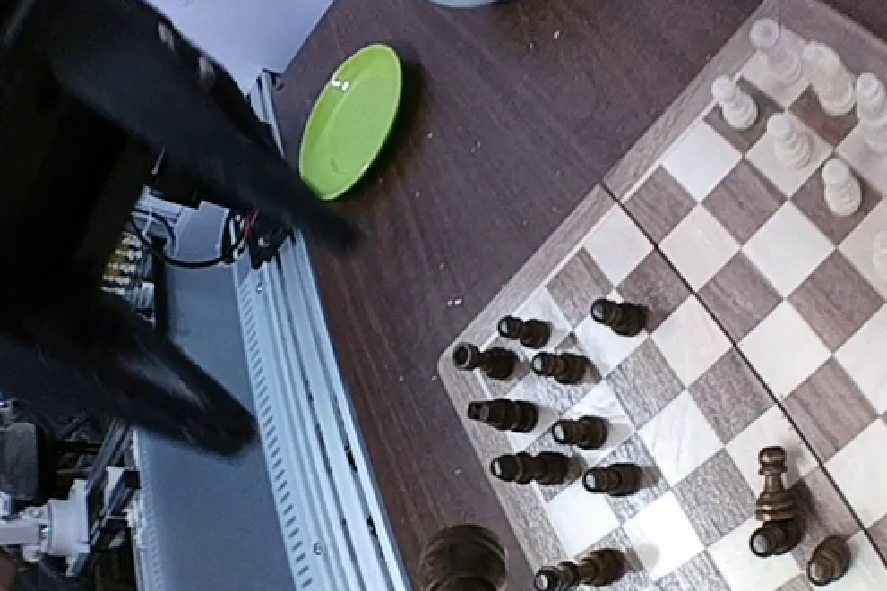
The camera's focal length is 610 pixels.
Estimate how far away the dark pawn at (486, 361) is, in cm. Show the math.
True span ≈ 3.5 cm
Opposite edges: (451, 358), (516, 365)
Span in pixels = √((516 - 451)² + (365 - 358)²) = 65 px
Depth = focal length · true span / span in pixels = 610 · 3.5 / 65 = 32.8 cm
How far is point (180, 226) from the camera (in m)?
0.86
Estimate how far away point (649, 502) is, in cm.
24.4
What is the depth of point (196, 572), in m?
0.60
